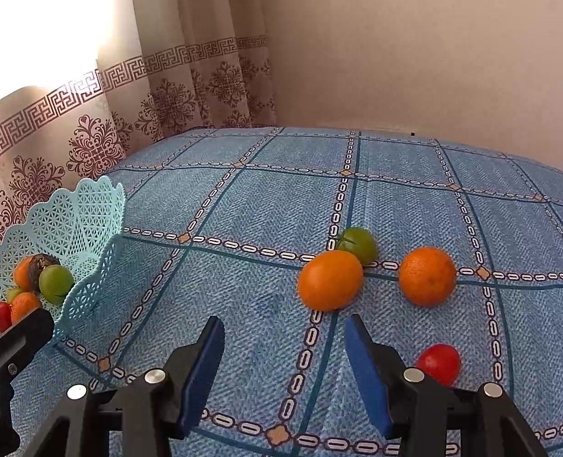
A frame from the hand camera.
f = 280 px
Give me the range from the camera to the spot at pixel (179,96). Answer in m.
0.584
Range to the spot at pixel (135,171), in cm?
36.9
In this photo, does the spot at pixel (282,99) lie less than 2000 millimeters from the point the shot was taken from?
Yes.
